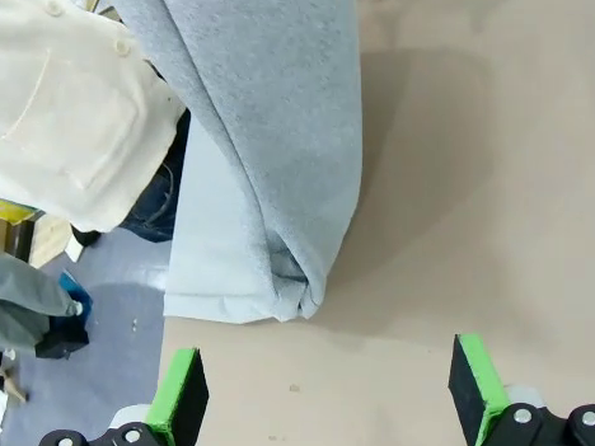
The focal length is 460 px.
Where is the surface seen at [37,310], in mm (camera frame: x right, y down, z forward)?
(-1154, 404, 1801)

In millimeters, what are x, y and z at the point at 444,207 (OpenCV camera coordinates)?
(136, -13, 410)

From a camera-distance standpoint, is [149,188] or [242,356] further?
[149,188]

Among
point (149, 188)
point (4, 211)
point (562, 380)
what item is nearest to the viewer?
point (562, 380)

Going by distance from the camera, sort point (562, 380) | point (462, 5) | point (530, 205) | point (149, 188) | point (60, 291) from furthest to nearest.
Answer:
1. point (60, 291)
2. point (149, 188)
3. point (462, 5)
4. point (530, 205)
5. point (562, 380)

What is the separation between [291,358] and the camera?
0.45 metres

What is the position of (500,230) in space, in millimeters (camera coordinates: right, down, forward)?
(179, 8, 380)

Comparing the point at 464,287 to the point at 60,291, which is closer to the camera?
the point at 464,287

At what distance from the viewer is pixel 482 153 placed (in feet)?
1.32

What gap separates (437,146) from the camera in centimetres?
42.7

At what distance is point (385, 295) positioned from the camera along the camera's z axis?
417 millimetres

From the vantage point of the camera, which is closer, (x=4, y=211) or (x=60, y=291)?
(x=60, y=291)

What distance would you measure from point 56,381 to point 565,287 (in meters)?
2.21

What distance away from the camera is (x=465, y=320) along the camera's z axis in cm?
37.6

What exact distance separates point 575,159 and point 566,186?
2.7cm

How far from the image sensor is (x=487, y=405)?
9.7cm

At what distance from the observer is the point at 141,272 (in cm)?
181.6

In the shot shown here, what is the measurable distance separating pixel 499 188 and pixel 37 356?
2.17 metres

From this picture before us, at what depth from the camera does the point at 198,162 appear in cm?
57.0

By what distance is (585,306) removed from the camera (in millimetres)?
327

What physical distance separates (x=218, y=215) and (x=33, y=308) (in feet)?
5.58

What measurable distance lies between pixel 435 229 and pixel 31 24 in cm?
51.4

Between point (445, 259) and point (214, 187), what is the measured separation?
287 millimetres
